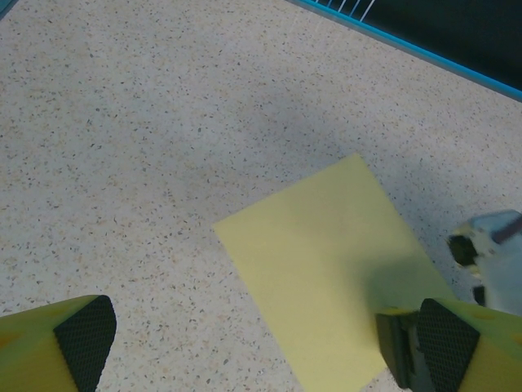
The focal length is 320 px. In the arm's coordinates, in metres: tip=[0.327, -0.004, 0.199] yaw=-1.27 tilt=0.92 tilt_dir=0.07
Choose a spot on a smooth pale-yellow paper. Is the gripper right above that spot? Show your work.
Smooth pale-yellow paper: at (325, 253)
Going straight down, the gripper lands at: (200, 325)
Error right in the picture ~ 0.115 m
Error up in the picture ~ 0.068 m
Picture right, in the arm's axes = (cos(yaw), sin(yaw)) = (cos(-1.27), sin(-1.27)) = (0.296, -0.955)
Picture up, in the arm's axes = (-sin(yaw), cos(yaw)) = (0.955, 0.296)
Move = error right * picture right + error up * picture up = 0.115 * (0.296, -0.955) + 0.068 * (0.955, 0.296) = (0.099, -0.090) m
Goal = tip + move = (0.327, -0.004) + (0.099, -0.090) = (0.426, -0.094) m
Distance to move = sqrt(0.099**2 + (-0.090)**2) = 0.134 m
Lined up (within 0.02 m)? 0.134 >= 0.02, so no
